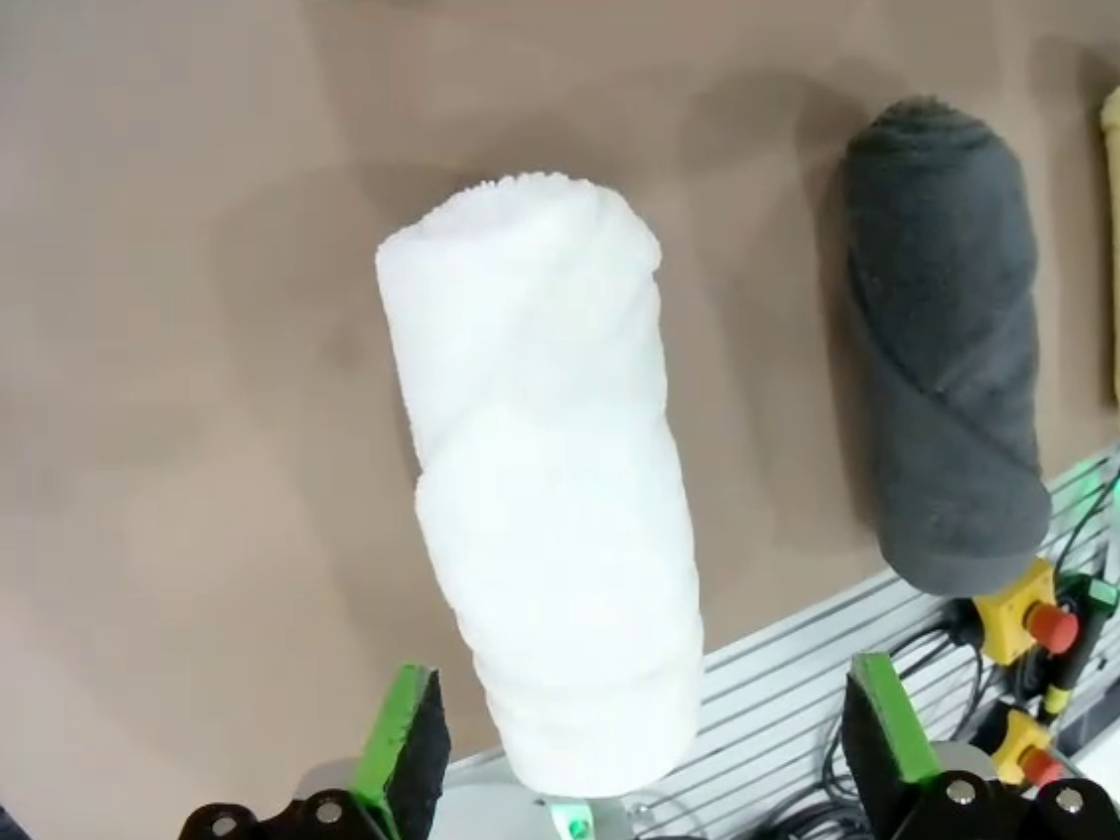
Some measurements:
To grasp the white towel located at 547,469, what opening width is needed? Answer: 8.1 cm.
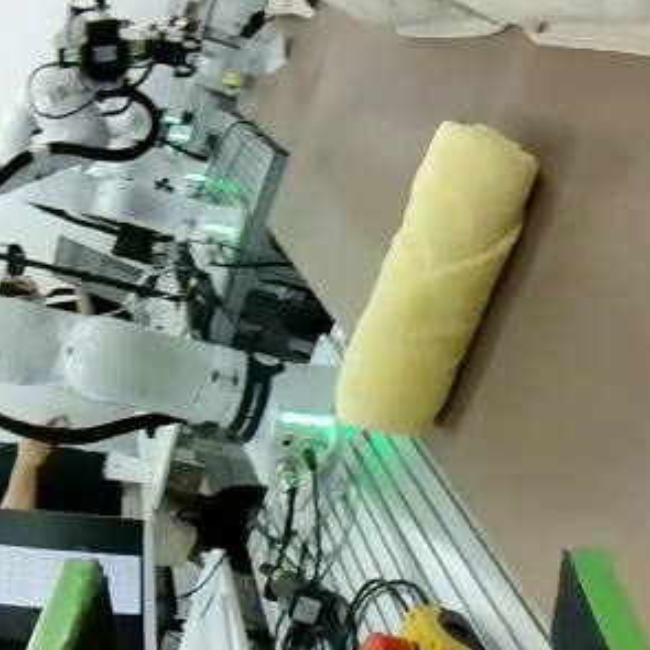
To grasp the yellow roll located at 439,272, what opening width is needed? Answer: 7.6 cm.
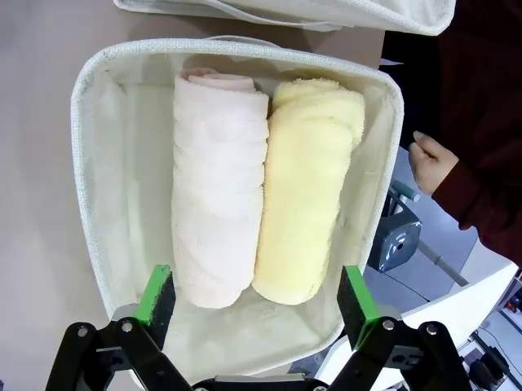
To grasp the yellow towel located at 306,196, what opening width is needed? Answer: 6.4 cm.
